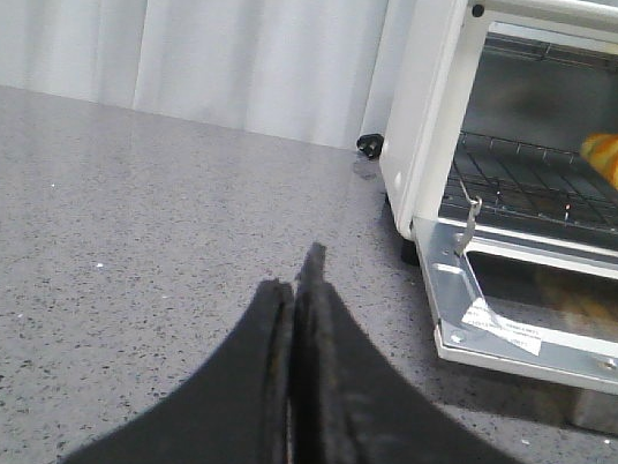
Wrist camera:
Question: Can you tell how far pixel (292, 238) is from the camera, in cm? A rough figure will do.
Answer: 45 centimeters

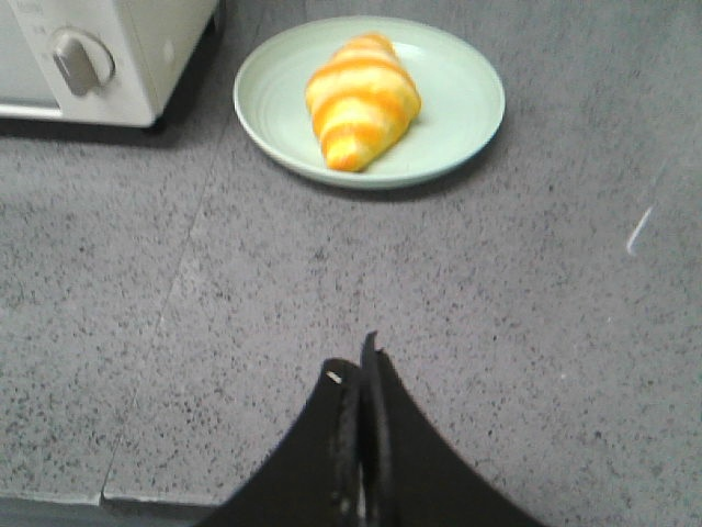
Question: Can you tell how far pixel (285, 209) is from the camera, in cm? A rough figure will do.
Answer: 36 centimeters

